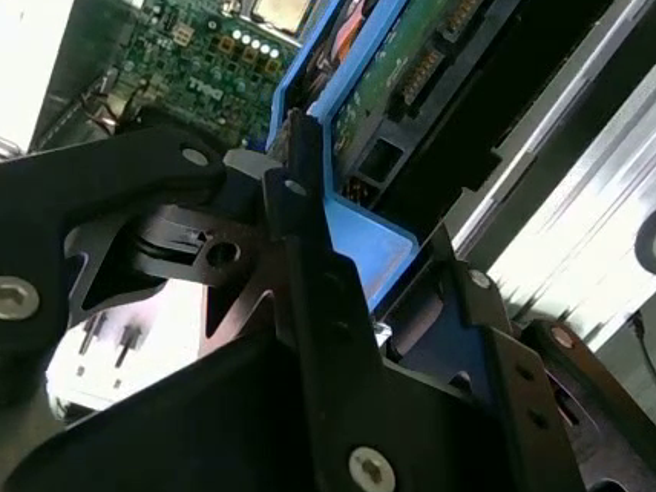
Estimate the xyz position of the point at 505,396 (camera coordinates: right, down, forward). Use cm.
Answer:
(2.6, 2.2, 8.9)

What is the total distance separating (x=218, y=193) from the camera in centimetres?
10.8

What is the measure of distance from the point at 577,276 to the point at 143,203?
21.39 inches

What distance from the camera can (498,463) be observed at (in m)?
0.080

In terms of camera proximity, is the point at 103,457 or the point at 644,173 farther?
the point at 644,173

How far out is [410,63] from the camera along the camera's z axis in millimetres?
126

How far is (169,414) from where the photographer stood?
0.067m

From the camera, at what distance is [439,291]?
0.419 ft

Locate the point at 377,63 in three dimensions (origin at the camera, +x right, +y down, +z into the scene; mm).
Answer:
(12, -43, 141)

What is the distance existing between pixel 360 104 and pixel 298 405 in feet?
0.288

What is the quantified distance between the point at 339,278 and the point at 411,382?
1.8cm

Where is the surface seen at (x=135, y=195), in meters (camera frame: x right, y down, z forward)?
(-0.029, -0.008, 0.091)

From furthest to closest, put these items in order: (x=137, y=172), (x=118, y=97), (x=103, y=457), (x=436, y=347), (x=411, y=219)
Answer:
1. (x=118, y=97)
2. (x=411, y=219)
3. (x=436, y=347)
4. (x=137, y=172)
5. (x=103, y=457)

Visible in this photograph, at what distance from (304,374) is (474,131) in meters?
0.079

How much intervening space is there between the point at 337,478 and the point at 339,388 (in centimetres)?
1.3

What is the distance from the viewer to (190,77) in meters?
0.442

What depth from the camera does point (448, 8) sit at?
0.120 m

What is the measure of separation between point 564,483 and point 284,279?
4.5cm

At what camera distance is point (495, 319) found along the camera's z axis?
11.6 centimetres

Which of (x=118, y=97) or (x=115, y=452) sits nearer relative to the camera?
(x=115, y=452)

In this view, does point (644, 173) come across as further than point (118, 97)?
Yes

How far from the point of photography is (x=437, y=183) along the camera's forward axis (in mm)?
137

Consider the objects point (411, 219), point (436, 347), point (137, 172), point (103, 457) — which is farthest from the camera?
point (411, 219)
